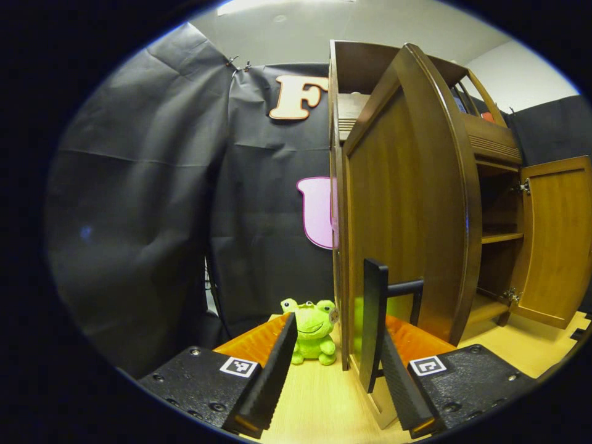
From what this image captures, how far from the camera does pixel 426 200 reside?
0.112 m

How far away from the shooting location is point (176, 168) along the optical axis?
420 millimetres

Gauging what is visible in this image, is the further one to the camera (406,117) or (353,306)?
(353,306)

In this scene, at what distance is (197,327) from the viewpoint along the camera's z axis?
0.475 metres

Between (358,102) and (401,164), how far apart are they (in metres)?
0.262

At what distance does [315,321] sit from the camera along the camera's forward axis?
41.1 centimetres

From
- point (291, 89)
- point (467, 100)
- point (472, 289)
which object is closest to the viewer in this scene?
point (472, 289)

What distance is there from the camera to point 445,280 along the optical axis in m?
0.086

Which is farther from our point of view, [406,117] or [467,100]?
[467,100]

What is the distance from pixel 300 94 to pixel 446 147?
882 mm

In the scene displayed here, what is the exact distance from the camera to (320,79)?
71.6 cm

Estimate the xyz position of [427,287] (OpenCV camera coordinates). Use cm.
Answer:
(8.5, 5.1, 10.3)

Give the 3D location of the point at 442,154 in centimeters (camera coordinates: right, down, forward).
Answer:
(8.4, -4.7, 8.7)

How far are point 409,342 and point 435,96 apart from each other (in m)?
0.172

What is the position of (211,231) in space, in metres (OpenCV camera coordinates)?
(-0.267, 0.032, 0.577)

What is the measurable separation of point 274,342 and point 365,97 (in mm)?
450

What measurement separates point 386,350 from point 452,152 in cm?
13.4

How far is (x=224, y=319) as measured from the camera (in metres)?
0.578

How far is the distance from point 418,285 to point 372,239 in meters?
0.125

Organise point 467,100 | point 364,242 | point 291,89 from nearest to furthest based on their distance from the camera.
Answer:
point 364,242, point 467,100, point 291,89

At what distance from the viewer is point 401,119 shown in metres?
0.138

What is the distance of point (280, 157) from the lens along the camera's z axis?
2.399 feet

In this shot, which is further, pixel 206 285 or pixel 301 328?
pixel 206 285
